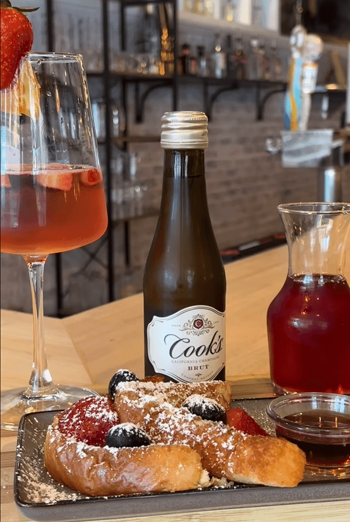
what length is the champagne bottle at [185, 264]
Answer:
~18.7 cm
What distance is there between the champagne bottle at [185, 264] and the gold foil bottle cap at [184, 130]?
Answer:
~10.3 cm
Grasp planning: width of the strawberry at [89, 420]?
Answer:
~3.5 cm
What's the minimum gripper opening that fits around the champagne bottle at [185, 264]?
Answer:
~5.4 cm
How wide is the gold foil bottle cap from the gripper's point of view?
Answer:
~3.0 cm
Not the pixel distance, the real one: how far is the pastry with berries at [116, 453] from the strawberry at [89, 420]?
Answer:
~4.9 cm
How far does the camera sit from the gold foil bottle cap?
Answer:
~67.5 cm
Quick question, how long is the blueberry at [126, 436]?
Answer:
~2.4 cm
